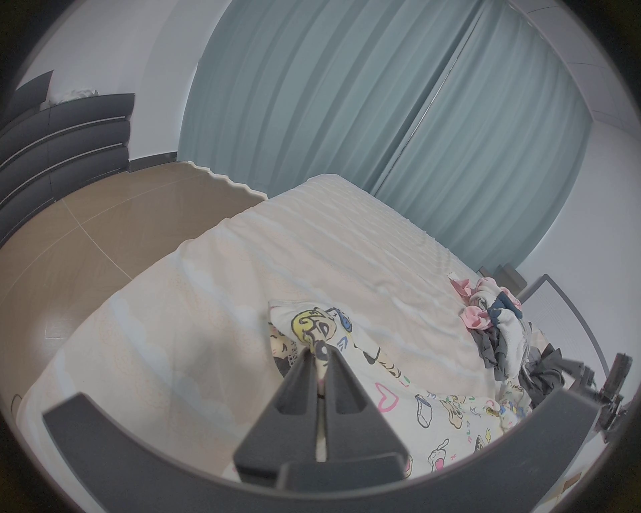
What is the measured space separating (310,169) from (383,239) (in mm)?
902

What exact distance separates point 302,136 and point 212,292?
119.7 centimetres

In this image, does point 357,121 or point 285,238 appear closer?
point 285,238

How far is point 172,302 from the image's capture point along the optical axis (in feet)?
0.386

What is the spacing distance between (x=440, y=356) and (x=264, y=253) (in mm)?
293

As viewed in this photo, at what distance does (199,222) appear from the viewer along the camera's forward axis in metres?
0.801

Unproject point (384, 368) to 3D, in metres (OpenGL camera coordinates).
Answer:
(0.046, -0.081, -0.107)

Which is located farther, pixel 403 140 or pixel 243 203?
pixel 243 203

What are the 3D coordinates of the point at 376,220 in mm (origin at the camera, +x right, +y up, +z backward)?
(187, 117, -551)

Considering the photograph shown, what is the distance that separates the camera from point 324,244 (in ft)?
0.950

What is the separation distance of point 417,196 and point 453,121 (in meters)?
0.559

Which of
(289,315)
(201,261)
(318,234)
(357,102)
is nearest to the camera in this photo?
(289,315)

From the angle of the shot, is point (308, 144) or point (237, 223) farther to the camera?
point (308, 144)

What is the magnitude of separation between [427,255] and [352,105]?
3.243 feet

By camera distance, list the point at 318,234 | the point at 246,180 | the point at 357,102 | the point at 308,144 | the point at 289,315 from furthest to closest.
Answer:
the point at 246,180 > the point at 308,144 > the point at 357,102 > the point at 318,234 > the point at 289,315

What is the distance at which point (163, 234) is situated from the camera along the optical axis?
63.3cm

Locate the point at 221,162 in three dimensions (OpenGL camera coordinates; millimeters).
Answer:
(-795, 758, -1181)

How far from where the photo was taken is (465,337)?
0.893 ft

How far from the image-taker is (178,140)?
3.417 ft

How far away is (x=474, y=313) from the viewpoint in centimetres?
32.5

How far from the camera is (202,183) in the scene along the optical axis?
3.585ft

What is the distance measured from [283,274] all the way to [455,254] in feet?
5.118

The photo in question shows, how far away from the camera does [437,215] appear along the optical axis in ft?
3.559
